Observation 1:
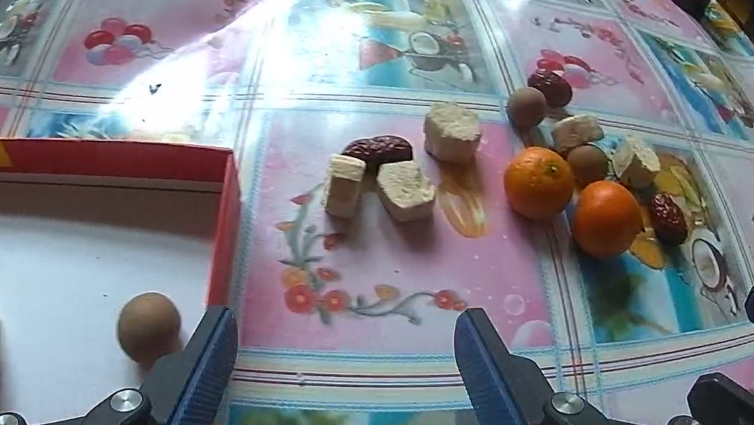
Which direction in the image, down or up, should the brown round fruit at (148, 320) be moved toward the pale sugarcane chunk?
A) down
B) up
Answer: B
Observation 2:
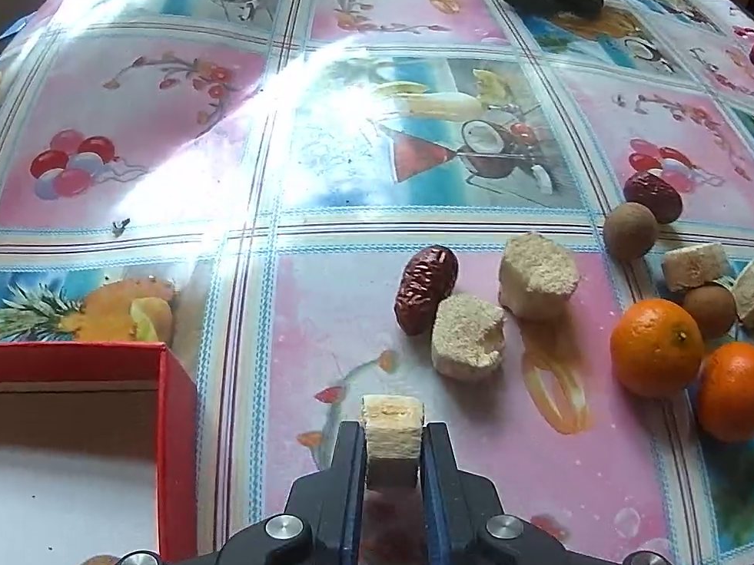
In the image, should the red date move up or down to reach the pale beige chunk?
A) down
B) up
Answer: A
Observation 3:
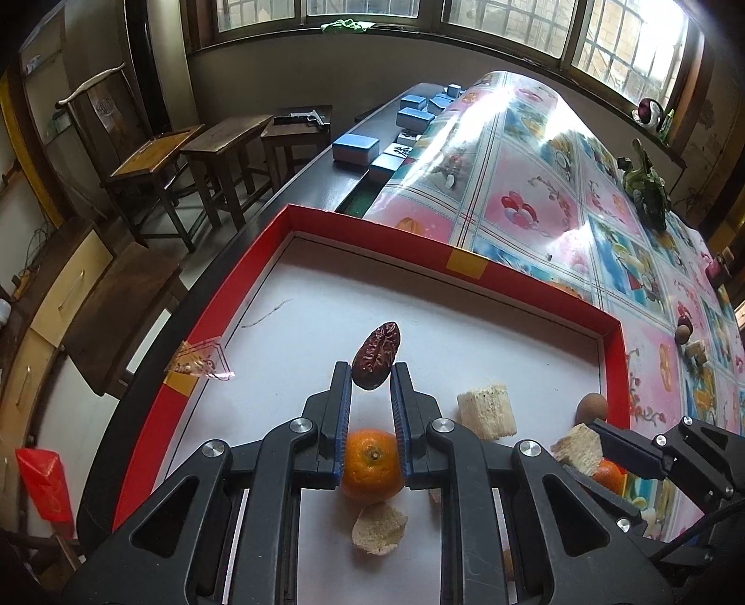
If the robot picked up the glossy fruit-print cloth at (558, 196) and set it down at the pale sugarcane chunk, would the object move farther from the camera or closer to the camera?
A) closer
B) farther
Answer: A
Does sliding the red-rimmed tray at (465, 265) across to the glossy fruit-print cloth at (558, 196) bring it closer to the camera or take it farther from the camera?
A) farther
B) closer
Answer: A
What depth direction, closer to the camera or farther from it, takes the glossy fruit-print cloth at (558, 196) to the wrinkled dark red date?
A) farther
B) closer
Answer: B
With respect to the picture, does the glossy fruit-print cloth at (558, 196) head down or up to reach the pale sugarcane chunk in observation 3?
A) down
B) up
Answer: A
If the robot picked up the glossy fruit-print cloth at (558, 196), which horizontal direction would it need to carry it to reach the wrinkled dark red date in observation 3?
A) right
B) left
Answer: B
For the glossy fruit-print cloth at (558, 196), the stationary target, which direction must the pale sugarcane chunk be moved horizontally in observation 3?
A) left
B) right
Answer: B
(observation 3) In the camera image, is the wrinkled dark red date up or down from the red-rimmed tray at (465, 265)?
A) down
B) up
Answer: A
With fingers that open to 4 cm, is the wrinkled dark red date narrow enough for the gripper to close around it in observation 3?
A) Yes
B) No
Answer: A
